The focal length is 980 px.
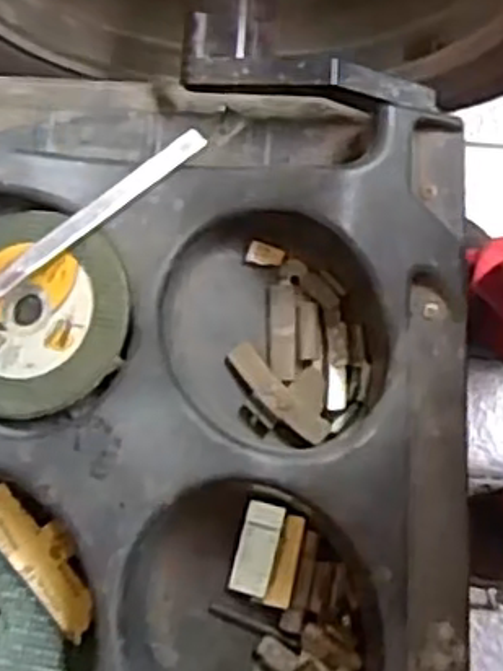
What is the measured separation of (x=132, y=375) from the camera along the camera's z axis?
0.443m

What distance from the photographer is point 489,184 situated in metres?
1.402

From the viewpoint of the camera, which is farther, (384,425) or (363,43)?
(363,43)

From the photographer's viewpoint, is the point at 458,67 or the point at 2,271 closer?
the point at 2,271

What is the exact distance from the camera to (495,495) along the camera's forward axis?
1.295m

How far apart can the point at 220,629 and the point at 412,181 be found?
231 mm

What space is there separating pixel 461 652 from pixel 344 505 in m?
0.084

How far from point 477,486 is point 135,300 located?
0.976 metres

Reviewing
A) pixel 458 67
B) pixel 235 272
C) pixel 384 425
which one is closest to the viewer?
pixel 384 425

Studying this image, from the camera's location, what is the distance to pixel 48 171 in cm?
47.8

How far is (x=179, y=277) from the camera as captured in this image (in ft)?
1.655

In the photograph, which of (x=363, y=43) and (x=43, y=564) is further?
(x=363, y=43)

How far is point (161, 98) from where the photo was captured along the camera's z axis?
0.542 metres

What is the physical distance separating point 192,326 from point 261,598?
131 mm

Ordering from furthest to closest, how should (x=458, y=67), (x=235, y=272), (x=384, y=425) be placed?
(x=458, y=67), (x=235, y=272), (x=384, y=425)

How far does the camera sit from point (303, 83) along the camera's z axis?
484 millimetres

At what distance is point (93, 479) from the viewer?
1.408 ft

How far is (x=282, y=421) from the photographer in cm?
49.7

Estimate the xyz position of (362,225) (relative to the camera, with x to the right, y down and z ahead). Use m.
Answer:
(0.053, -0.053, 0.467)

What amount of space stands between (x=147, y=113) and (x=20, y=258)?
116mm

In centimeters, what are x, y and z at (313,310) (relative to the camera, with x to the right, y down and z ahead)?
(3.2, -1.4, 50.5)

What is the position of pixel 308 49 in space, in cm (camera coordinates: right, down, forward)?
(5.4, -27.0, 89.4)

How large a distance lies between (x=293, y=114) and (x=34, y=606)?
10.80 inches
